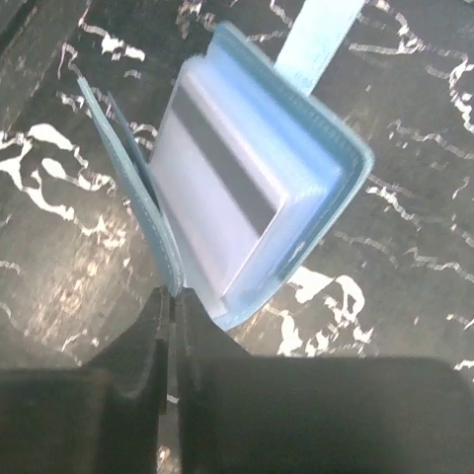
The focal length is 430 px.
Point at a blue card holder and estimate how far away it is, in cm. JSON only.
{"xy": [305, 120], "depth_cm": 14.6}
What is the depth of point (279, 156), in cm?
14.6
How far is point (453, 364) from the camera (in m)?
0.219
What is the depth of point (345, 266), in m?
0.226
